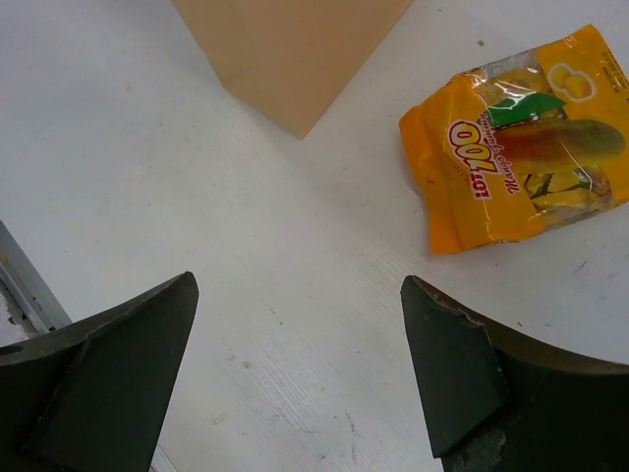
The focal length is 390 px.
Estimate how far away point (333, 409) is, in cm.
32.4
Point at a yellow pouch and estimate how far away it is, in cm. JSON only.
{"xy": [516, 147], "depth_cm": 28.5}
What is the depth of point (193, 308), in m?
0.148
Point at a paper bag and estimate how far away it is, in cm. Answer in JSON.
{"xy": [285, 54], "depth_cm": 28.3}
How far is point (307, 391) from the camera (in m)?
0.330
